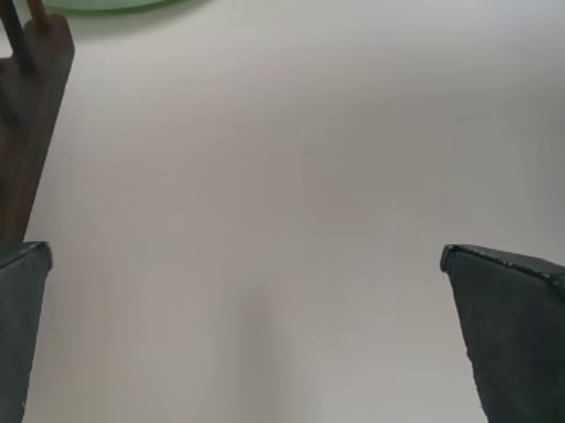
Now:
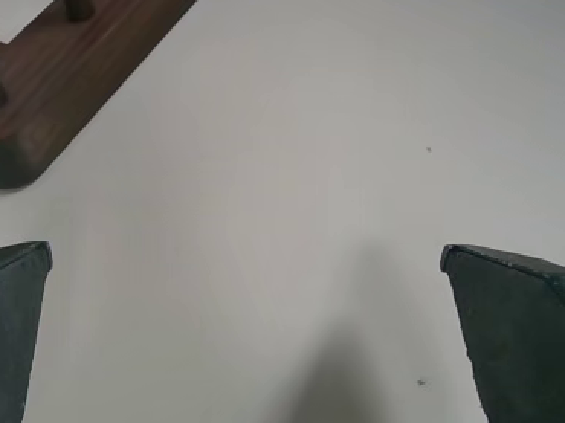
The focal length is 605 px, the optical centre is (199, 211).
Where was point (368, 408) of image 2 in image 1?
out of view
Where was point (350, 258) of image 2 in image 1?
[164, 396]
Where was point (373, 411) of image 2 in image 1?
out of view
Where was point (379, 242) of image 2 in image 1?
[184, 376]
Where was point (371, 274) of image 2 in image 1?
[181, 404]
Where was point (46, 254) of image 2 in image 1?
on the gripper
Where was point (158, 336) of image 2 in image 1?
out of view
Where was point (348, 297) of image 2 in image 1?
out of view
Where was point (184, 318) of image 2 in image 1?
out of view
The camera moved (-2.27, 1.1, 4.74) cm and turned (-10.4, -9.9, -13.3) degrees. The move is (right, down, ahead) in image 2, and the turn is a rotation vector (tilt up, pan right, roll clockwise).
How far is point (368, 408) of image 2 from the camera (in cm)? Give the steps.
In image 1: out of view, so can't triangulate
Depth ≈ 12.1 cm
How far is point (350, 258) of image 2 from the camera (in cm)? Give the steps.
In image 1: (164, 396)
Lens distortion: small
Without the rotation = (164, 396) rotated by (10.4, 9.9, 13.3) degrees = (240, 281)
Disparity in x = 240 - 350 = -110 px
Pixels from centre = 240 - 199 = 41 px
Depth = (focal length * move right - pixels from centre * move ahead) / disparity = (605 * (-2.27) - 41 * 4.74) / (-110) = (-1373.35 - 194.34) / (-110) = -1567.69 / (-110) = 14.3 cm
